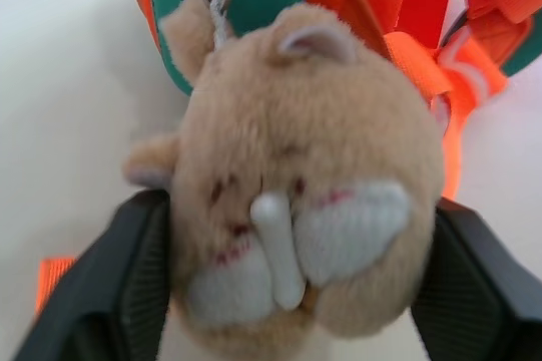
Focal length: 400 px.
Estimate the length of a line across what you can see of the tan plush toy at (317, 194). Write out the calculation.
Actual size ≈ 6.6 cm
Endpoints: (137, 149), (433, 223)
Size in pixels = √((433 − 137)² + (223 − 149)²) = 305 px
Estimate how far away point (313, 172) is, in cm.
7.5
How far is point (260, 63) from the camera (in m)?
0.081
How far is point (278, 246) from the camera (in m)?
0.077
